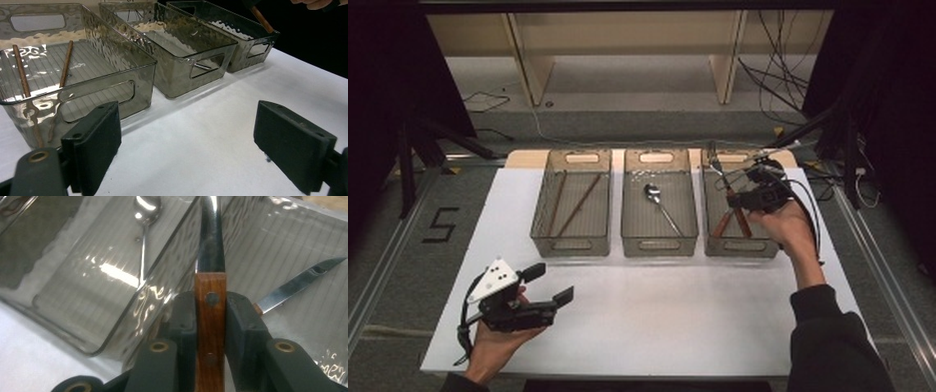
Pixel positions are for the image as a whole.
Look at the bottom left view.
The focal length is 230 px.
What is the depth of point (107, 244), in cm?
28.7
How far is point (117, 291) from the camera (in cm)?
26.1
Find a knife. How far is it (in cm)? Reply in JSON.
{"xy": [297, 287], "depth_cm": 23.9}
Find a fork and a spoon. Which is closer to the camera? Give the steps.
Fork: at (209, 321), depth ≈ 8.7 cm
Spoon: at (146, 201), depth ≈ 27.7 cm
Depths: 8.7 < 27.7
Closer to the camera: fork
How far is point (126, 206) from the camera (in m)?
0.306
